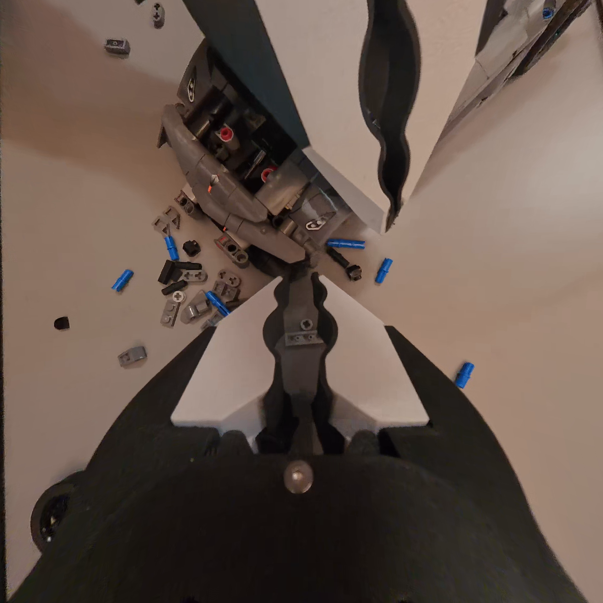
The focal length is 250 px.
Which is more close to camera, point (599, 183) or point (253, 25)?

Pretty sure it's point (253, 25).

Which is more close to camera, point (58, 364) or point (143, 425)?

Pretty sure it's point (143, 425).

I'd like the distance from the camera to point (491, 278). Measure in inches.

Estimated at 6.1in.

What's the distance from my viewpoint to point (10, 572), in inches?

Around 6.2in.

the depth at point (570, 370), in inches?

Somewhere near 5.8in.

